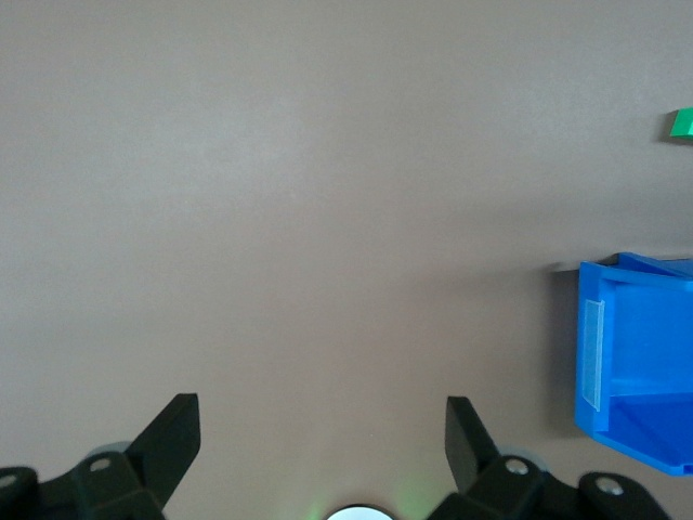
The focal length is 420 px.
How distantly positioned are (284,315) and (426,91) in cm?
36.9

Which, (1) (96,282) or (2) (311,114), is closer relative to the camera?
(2) (311,114)

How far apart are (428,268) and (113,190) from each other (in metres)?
0.46

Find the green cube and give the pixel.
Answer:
[682, 122]

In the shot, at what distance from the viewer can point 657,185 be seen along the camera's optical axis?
0.56 m

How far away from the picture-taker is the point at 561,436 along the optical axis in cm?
62.8

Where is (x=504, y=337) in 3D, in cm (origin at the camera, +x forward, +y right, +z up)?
(61.1, 22.5, -10.6)

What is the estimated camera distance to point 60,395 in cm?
65.7

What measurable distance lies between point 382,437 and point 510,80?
544mm

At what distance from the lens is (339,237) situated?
593 mm

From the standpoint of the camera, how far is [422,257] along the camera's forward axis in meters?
0.59

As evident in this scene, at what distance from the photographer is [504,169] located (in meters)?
0.57

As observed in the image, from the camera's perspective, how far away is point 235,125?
570 mm

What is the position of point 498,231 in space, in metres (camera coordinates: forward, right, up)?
(0.582, 0.207, 0.046)

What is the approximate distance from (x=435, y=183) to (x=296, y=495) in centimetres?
53.6

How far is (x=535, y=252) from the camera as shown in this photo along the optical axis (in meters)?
0.59

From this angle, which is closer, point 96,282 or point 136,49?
point 136,49
